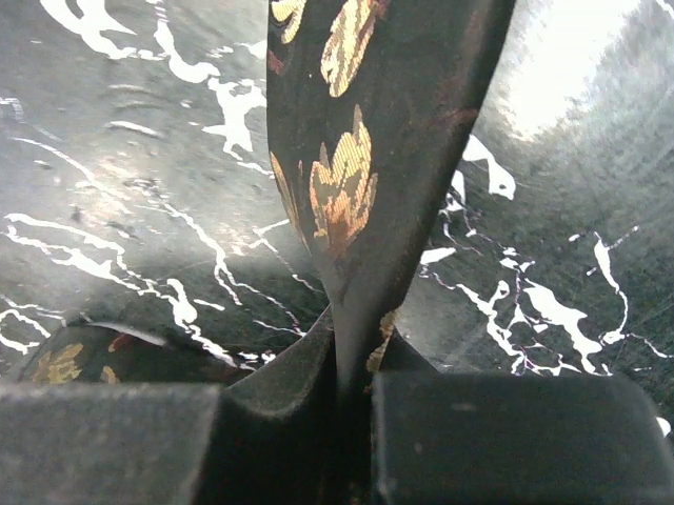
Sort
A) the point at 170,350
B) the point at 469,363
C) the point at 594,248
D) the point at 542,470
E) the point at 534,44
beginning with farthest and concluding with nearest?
the point at 170,350, the point at 469,363, the point at 594,248, the point at 534,44, the point at 542,470

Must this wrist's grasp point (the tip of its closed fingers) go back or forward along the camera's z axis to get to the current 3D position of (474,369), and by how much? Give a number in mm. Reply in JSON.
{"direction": "forward", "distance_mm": 23}

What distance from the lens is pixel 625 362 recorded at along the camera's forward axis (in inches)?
6.17

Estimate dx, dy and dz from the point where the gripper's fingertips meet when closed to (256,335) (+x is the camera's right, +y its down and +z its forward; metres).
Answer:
(-0.038, 0.014, 0.037)

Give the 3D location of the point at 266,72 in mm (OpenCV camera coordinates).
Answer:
(-20, -52, 134)

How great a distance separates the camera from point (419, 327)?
0.168 metres

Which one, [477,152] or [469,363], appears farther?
[469,363]

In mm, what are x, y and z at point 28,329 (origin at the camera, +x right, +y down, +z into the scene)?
(-134, 34, 211)

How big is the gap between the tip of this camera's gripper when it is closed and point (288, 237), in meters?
0.035

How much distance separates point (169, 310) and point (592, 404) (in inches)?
7.07

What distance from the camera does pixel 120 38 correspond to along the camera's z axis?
0.455 ft

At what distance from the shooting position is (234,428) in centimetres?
3.9

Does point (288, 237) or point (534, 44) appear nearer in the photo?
point (534, 44)

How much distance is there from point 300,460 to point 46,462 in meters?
0.029

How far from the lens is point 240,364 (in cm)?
19.6

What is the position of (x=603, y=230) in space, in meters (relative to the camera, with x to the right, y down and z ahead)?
(0.083, -0.007, 0.135)

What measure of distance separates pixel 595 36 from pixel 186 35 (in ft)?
0.365

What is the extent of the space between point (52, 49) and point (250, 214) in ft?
0.246

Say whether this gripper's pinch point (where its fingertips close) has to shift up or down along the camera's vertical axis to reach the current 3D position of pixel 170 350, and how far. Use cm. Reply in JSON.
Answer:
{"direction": "down", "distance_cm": 2.2}

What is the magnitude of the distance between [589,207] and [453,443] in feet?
0.415

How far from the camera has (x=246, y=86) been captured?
0.138 meters

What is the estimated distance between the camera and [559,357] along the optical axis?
16.2 centimetres

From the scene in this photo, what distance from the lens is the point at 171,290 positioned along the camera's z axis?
0.183m

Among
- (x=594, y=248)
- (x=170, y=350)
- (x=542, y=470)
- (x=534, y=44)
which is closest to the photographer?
(x=542, y=470)

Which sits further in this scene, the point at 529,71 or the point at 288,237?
the point at 288,237

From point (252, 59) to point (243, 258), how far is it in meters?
0.068

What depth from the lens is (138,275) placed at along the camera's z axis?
183mm
